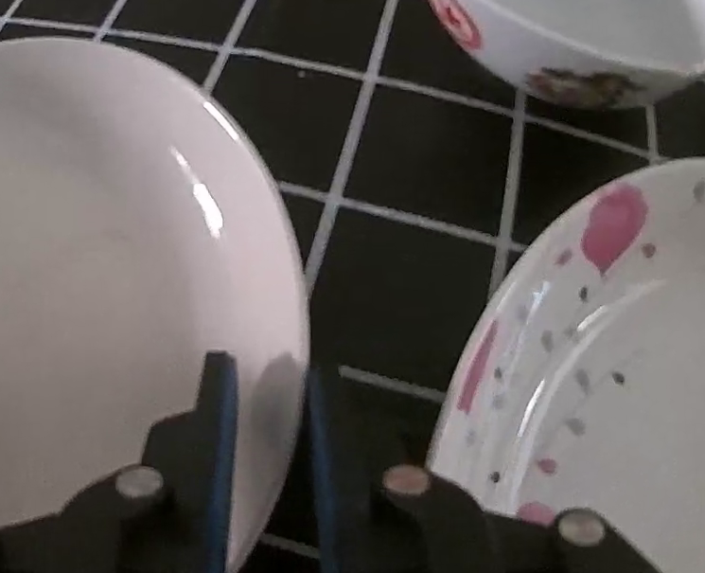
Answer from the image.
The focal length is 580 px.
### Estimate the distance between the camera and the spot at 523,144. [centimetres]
17.6 cm

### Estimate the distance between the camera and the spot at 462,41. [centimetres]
15.5 cm

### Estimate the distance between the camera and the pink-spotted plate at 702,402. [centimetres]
14.1 cm

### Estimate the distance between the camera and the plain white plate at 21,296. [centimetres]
14.0 cm

